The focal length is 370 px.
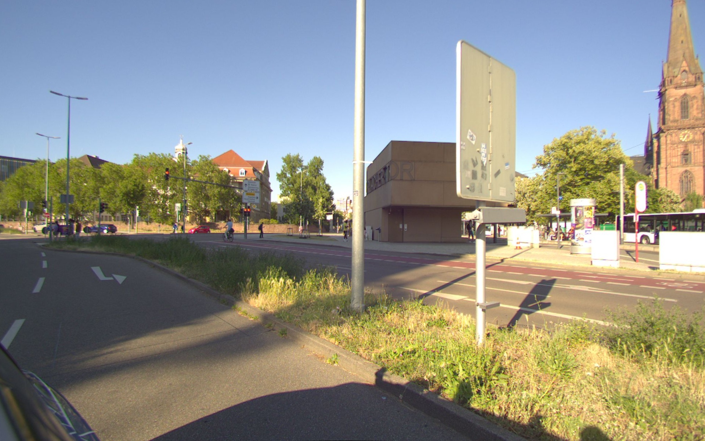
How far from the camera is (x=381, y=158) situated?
30888 mm

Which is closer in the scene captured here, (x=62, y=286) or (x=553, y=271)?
(x=62, y=286)

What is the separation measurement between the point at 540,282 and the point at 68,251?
22.7 m

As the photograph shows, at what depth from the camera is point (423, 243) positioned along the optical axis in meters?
30.8

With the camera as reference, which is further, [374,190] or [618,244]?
[374,190]

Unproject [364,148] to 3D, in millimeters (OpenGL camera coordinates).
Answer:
(284, 1090, -5832)

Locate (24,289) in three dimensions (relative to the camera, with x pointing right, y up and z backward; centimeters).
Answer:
(-774, -165, -880)

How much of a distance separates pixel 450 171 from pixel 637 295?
2039cm

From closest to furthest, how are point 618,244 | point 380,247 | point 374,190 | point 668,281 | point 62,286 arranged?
point 62,286, point 668,281, point 618,244, point 380,247, point 374,190

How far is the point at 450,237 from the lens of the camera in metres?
31.5

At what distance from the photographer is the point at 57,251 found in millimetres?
20395

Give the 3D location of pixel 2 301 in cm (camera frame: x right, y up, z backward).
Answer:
(-693, -161, -736)

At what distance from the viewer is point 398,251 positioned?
22955 millimetres

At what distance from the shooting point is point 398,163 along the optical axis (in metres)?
27.1

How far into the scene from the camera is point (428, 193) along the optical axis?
89.6 feet

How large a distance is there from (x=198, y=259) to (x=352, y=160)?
10.4 metres

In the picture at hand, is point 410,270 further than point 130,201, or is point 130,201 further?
point 130,201

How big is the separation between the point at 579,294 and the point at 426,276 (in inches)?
163

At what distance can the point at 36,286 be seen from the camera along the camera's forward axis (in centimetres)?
925

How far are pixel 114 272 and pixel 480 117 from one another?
12051mm

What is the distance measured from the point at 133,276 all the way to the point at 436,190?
70.0ft

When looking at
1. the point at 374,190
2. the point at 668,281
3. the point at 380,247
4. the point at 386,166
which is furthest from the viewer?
the point at 374,190

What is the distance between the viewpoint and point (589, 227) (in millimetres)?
18319
